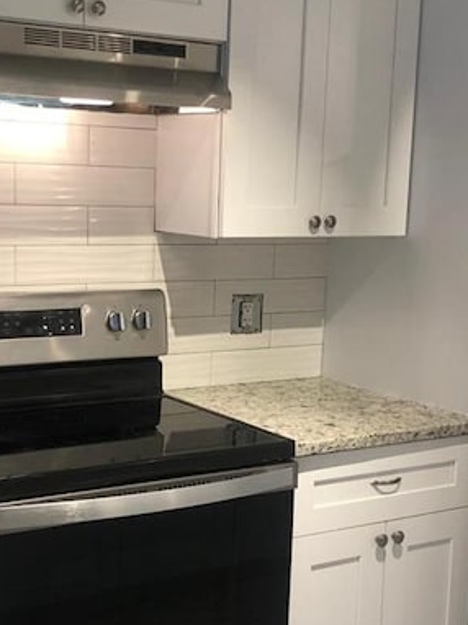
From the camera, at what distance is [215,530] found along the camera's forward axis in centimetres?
232

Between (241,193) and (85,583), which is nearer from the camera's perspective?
(85,583)

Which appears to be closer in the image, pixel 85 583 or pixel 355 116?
pixel 85 583

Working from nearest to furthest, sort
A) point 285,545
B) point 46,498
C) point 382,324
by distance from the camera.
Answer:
point 46,498 → point 285,545 → point 382,324

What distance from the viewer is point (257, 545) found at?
241cm

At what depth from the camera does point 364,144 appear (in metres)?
2.85

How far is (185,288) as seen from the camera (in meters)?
2.98

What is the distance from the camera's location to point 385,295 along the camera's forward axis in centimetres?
305

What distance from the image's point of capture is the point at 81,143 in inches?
108

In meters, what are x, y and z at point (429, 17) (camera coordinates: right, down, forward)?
(0.50, -0.76, 2.88)

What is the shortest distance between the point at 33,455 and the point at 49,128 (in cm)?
87

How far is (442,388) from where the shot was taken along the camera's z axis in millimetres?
2876

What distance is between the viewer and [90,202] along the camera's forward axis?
2784 mm

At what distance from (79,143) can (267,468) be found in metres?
0.95

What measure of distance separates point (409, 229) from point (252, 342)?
54cm

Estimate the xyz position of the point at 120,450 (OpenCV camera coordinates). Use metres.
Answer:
(-0.23, 0.29, 2.29)

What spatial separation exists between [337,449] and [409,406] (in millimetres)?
458

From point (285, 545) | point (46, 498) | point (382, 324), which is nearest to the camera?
point (46, 498)

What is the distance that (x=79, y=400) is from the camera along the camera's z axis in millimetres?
2699

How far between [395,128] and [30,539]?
147 centimetres

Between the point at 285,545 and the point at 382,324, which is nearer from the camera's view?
the point at 285,545

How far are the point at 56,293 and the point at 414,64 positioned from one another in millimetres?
1102

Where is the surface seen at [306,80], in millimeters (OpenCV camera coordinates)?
(177, -565, 2736)
